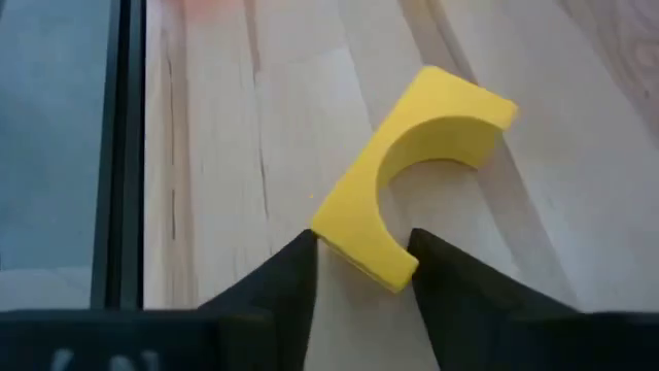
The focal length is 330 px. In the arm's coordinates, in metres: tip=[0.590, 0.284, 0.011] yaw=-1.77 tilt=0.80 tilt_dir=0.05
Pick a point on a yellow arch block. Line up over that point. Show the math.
Yellow arch block: pixel (373, 170)
Going straight down, the gripper lands at: (365, 243)
Gap right in the picture ≈ 0.007 m
Gap up in the picture ≈ 0.012 m
Picture right, in the arm's axes = (cos(yaw), sin(yaw)) = (cos(-1.77), sin(-1.77)) = (-0.198, -0.980)
Picture up, in the arm's axes = (-sin(yaw), cos(yaw)) = (0.980, -0.198)
Move = gap right × picture right + gap up × picture up = 0.007 × (-0.198, -0.980) + 0.012 × (0.980, -0.198) = (0.010, -0.009) m
Target = tip + move = (0.590, 0.284) + (0.010, -0.009) = (0.600, 0.275) m
Length of the move = √(0.010² + (-0.009)²) = 0.013 m
Already lined up (within 0.02 m)? 0.013 < 0.02, so yes
